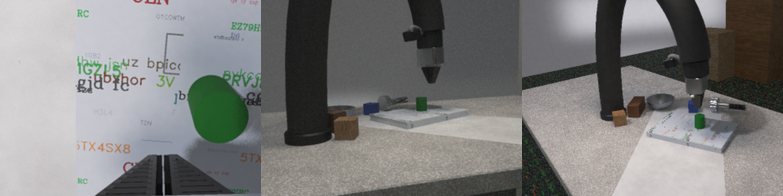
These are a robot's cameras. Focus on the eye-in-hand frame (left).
Say the depth of the cylinder at (217,109).
A: 31 centimeters B: 15 centimeters
Answer: B
Assess if the book at (191,32) is at a larger distance from the camera than the spot at pixel (245,187).
A: No B: Yes
Answer: A
How far is the spot at pixel (17,165) away from the book at (191,32)?
A: 42 centimeters B: 10 centimeters C: 26 centimeters D: 16 centimeters
Answer: D
What depth does the camera see the spot at pixel (158,34) at?
A: 18 centimeters B: 10 centimeters
Answer: A
Which lies at a shorter distance from the camera: the spot at pixel (215,13) or the spot at pixel (17,165)?
A: the spot at pixel (215,13) B: the spot at pixel (17,165)
Answer: A
From the camera, how far is the spot at pixel (106,173)?
A: 34 centimeters B: 13 centimeters C: 21 centimeters
Answer: C
Estimate the distance from the camera to the spot at pixel (57,158).
A: 185 centimeters B: 23 centimeters C: 46 centimeters D: 92 centimeters
Answer: B
